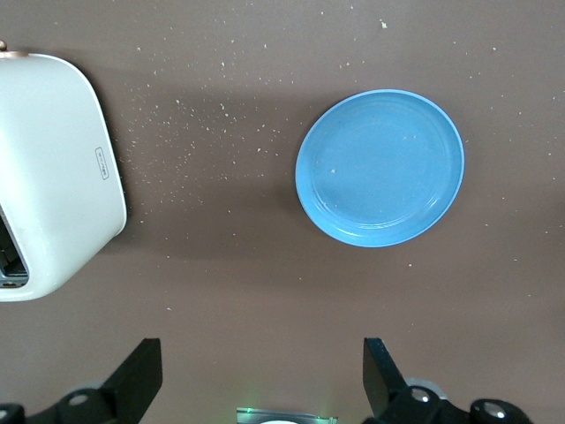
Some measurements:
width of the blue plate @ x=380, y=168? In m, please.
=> I'd put it at 0.20 meters.
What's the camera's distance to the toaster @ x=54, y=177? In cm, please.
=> Close to 32 centimeters.
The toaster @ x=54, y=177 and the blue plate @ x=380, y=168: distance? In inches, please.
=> The distance is about 14 inches.
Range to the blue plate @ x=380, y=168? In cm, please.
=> The depth is 42 centimeters.
